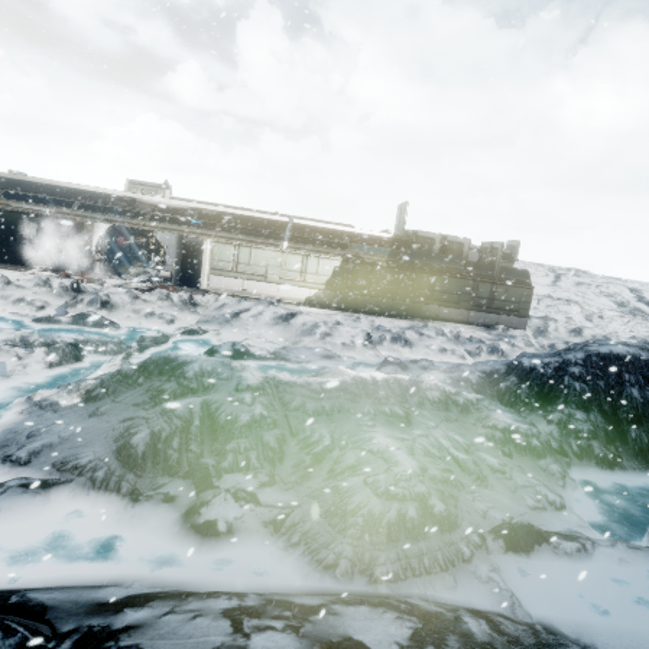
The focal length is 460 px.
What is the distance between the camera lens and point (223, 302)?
79.8 ft

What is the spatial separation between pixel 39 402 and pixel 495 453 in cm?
1034

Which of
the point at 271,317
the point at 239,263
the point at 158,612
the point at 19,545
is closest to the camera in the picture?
the point at 158,612

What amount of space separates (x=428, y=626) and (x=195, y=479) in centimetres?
462

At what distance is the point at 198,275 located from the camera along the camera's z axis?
25.6 meters

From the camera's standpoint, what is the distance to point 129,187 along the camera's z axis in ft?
99.1

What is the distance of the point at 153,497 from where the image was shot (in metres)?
7.88

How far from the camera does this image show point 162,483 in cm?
821

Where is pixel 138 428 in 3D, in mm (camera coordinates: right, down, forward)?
(-3425, 1947, 9083)

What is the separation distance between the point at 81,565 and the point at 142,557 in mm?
739

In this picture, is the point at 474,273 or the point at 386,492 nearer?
the point at 386,492

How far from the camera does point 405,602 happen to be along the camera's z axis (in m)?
5.66

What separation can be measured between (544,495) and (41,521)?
889 centimetres

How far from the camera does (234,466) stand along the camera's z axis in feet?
27.8

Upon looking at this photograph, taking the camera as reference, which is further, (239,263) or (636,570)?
(239,263)

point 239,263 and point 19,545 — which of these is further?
point 239,263

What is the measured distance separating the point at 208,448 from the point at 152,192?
25260mm

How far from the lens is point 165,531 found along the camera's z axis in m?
7.32

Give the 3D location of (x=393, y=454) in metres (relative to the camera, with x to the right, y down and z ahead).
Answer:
(1.36, 2.49, 8.74)

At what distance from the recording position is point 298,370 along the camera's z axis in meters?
16.9

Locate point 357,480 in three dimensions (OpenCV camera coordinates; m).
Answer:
(0.60, 2.70, 7.96)

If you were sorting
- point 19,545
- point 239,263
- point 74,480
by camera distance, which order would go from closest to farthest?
point 19,545
point 74,480
point 239,263

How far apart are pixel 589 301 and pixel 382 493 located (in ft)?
127
